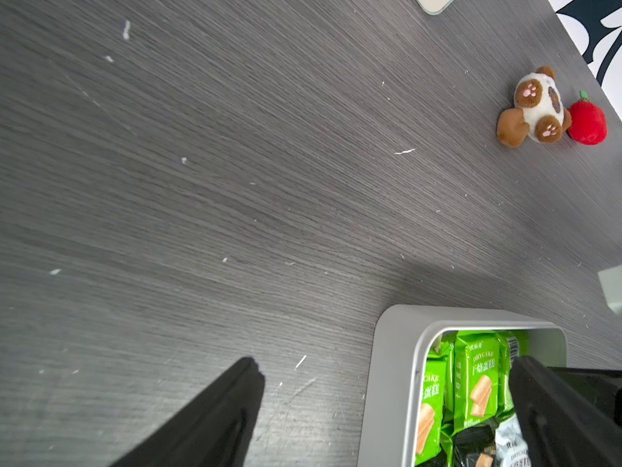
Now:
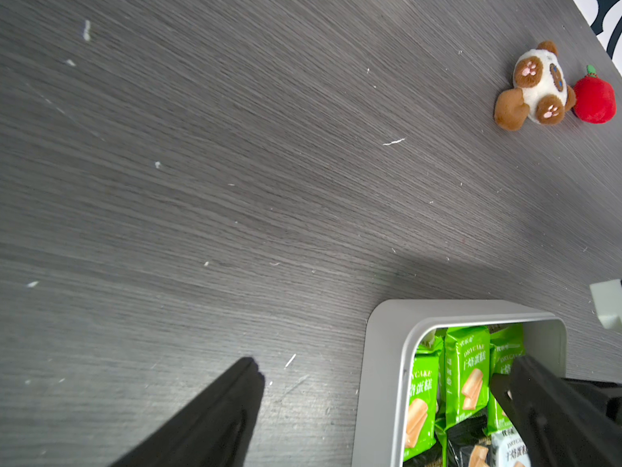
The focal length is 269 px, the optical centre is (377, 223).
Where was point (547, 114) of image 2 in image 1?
[546, 133]
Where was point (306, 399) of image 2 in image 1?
[314, 402]
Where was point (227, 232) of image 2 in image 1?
[246, 230]
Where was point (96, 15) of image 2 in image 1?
[136, 16]
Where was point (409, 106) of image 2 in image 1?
[419, 118]
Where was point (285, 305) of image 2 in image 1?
[298, 305]
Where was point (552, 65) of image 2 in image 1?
[550, 88]
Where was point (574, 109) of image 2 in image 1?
[569, 130]
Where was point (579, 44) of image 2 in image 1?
[572, 71]
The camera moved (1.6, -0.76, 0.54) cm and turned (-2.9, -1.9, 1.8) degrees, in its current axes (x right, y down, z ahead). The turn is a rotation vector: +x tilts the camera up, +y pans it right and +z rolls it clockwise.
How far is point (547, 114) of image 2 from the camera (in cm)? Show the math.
Match in image 1: (546, 133)
Lens distortion: small, but non-square pixels can throw off triangulation
Estimated depth ≈ 28.9 cm
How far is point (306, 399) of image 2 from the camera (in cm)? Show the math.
Match in image 1: (314, 402)
Lens distortion: small, but non-square pixels can throw off triangulation
Estimated depth ≈ 18.8 cm
